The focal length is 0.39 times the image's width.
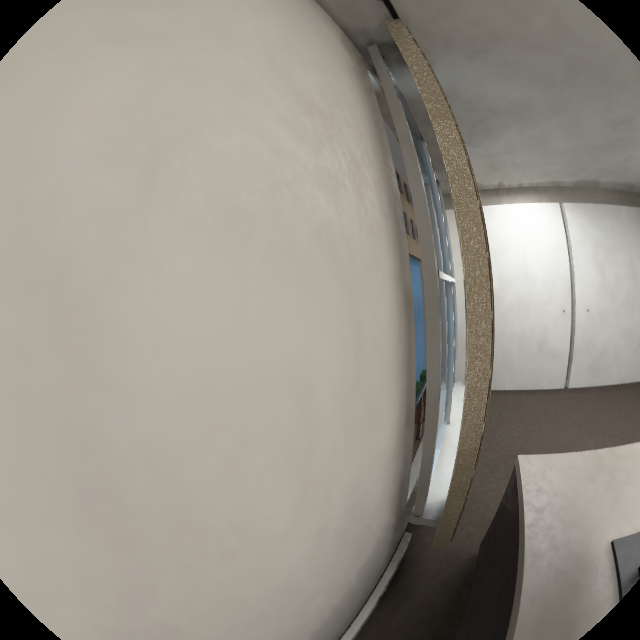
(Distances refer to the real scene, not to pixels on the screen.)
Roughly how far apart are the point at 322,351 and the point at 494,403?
120.36 inches

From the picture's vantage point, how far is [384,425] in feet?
1.942

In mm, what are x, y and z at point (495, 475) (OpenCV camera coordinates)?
(1341, 1188, 1294)

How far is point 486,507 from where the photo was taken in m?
1.037

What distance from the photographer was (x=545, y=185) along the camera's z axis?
1932 millimetres

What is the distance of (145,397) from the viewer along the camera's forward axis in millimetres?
149

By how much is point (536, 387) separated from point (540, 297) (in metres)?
1.177

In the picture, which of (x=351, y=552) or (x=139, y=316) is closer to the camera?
(x=139, y=316)

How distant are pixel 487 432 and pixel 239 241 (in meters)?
2.651

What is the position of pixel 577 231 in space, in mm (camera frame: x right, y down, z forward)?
(3206, -1102, 1735)

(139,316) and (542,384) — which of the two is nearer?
(139,316)

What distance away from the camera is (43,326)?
3.39 inches

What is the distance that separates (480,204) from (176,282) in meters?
0.749

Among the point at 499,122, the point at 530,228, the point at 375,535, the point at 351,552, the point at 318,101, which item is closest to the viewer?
the point at 318,101

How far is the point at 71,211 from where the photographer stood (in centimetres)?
9.7

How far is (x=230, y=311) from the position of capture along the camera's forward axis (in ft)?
0.736

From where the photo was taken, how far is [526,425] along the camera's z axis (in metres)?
1.735

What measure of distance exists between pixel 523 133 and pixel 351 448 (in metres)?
2.539

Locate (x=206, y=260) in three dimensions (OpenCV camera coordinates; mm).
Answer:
(-101, -53, 201)

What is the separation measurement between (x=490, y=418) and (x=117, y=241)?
299.9 cm

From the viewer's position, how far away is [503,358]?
255.5 cm

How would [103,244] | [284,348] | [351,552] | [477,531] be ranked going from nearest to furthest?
[103,244] → [284,348] → [351,552] → [477,531]

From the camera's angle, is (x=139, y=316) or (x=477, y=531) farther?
(x=477, y=531)
